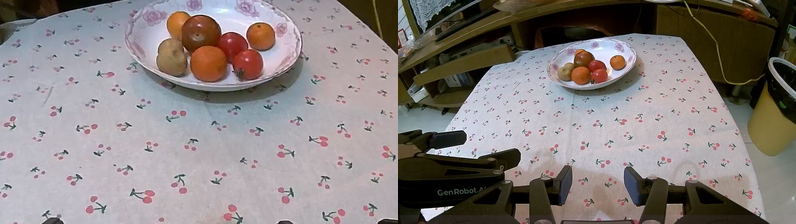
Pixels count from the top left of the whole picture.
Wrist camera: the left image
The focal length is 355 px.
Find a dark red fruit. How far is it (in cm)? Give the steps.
Location: (201, 33)
Endpoints: (180, 37), (219, 26)
Apparent span = sqrt((219 - 180)^2 + (37 - 26)^2) = 41 px
Physical span ≈ 4.1 cm
Depth = focal length * physical span / apparent span = 355 * 4.1 / 41 = 35.5 cm
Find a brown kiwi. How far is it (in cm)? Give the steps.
Location: (172, 57)
Endpoints: (157, 57), (187, 57)
Apparent span = 187 - 157 = 30 px
Physical span ≈ 2.9 cm
Depth = focal length * physical span / apparent span = 355 * 2.9 / 30 = 34.3 cm
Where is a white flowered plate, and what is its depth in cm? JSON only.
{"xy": [289, 48], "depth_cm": 34.6}
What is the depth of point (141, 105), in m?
0.33
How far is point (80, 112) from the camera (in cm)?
32.5
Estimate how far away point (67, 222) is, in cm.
24.7
